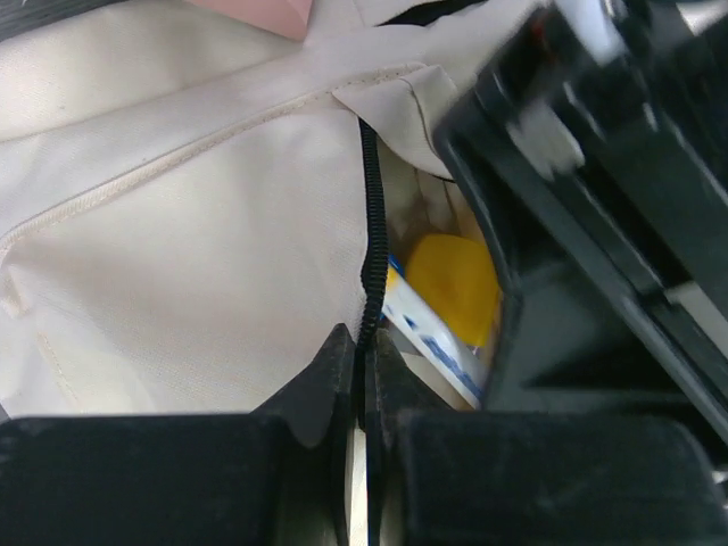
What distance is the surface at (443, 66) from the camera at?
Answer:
19.9 cm.
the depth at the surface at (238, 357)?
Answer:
21.8 cm.
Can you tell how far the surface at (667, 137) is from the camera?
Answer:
6.3 cm.
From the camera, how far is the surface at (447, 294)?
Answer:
20.6 cm.
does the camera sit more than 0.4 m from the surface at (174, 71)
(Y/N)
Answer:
N.
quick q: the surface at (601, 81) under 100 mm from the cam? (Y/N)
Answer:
Y.
